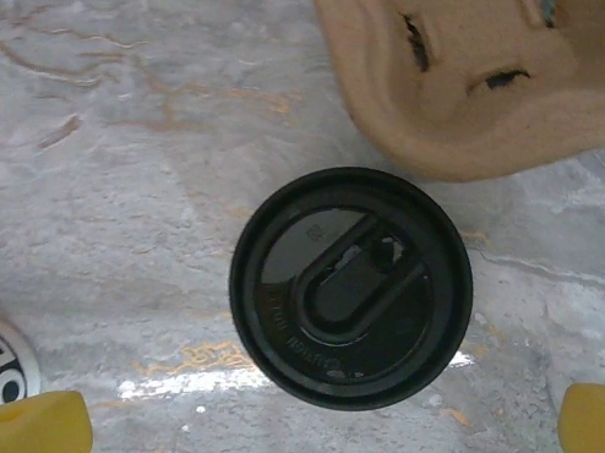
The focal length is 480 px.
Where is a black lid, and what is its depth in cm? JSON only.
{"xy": [352, 285], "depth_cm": 16.5}
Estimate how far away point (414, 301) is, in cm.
16.3
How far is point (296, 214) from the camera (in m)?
0.176
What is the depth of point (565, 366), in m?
0.201
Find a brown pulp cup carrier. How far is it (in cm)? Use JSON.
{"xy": [491, 58], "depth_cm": 17.1}
